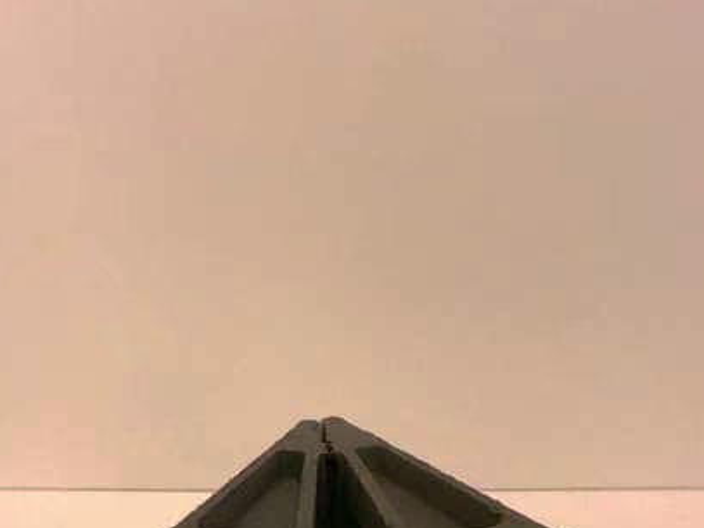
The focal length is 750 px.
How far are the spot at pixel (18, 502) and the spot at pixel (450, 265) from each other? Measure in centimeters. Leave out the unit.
44.0
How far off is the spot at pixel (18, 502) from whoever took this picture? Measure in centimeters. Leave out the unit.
64.2
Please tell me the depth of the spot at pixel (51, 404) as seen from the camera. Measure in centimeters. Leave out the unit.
63.1
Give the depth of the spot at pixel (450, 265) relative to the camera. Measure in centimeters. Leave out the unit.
62.8
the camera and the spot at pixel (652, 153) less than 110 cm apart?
yep
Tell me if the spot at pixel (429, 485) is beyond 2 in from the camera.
yep
